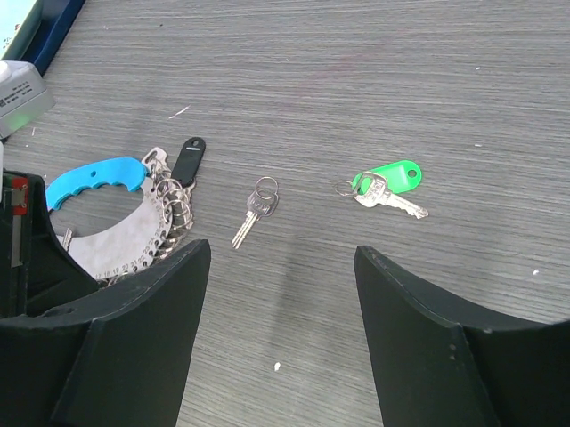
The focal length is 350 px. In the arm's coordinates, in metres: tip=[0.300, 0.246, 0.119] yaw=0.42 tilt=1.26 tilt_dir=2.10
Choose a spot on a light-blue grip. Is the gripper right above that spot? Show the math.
Light-blue grip: pixel (119, 171)
Spot straight below the gripper: (327, 290)
Offset right in the image ≈ -0.186 m
Offset up in the image ≈ 0.113 m
Image right, in the arm's axes = (cos(yaw), sin(yaw)) = (cos(0.42), sin(0.42)) = (0.913, 0.408)
Image up, in the arm's axes = (-sin(yaw), cos(yaw)) = (-0.408, 0.913)
Move = offset right × image right + offset up × image up = -0.186 × (0.913, 0.408) + 0.113 × (-0.408, 0.913) = (-0.216, 0.027) m
Goal = tip + move = (0.300, 0.246) + (-0.216, 0.027) = (0.084, 0.273) m
Distance to move = √((-0.216)² + 0.027²) = 0.218 m
Lined up (within 0.02 m)? 0.218 ≥ 0.02, so no
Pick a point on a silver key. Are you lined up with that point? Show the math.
Silver key: pixel (377, 195)
Spot straight below the gripper: (327, 290)
Offset right in the image ≈ 0.039 m
Offset up in the image ≈ 0.065 m
Image right, in the arm's axes = (cos(yaw), sin(yaw)) = (cos(0.42), sin(0.42)) = (0.913, 0.408)
Image up, in the arm's axes = (-sin(yaw), cos(yaw)) = (-0.408, 0.913)
Move = offset right × image right + offset up × image up = 0.039 × (0.913, 0.408) + 0.065 × (-0.408, 0.913) = (0.009, 0.075) m
Goal = tip + move = (0.300, 0.246) + (0.009, 0.075) = (0.309, 0.321) m
Distance to move = √(0.009² + 0.075²) = 0.076 m
Lined up (within 0.02 m)? 0.076 ≥ 0.02, so no
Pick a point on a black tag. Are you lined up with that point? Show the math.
Black tag: pixel (184, 171)
Spot straight below the gripper: (327, 290)
Offset right in the image ≈ -0.119 m
Offset up in the image ≈ 0.104 m
Image right, in the arm's axes = (cos(yaw), sin(yaw)) = (cos(0.42), sin(0.42)) = (0.913, 0.408)
Image up, in the arm's axes = (-sin(yaw), cos(yaw)) = (-0.408, 0.913)
Move = offset right × image right + offset up × image up = -0.119 × (0.913, 0.408) + 0.104 × (-0.408, 0.913) = (-0.151, 0.046) m
Goal = tip + move = (0.300, 0.246) + (-0.151, 0.046) = (0.149, 0.292) m
Distance to move = √((-0.151)² + 0.046²) = 0.158 m
Lined up (within 0.02 m)? 0.158 ≥ 0.02, so no
